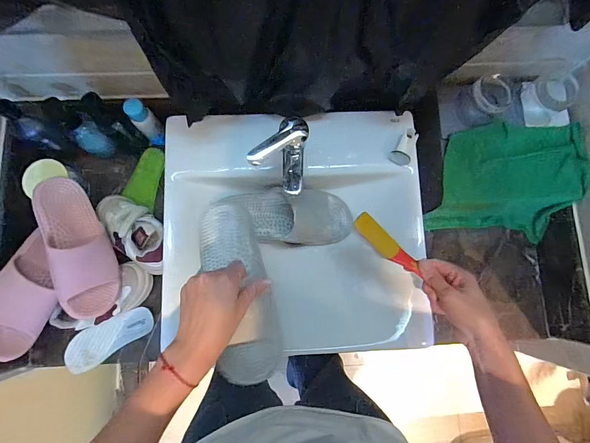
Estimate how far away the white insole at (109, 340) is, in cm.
65.1
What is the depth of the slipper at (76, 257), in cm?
59.0
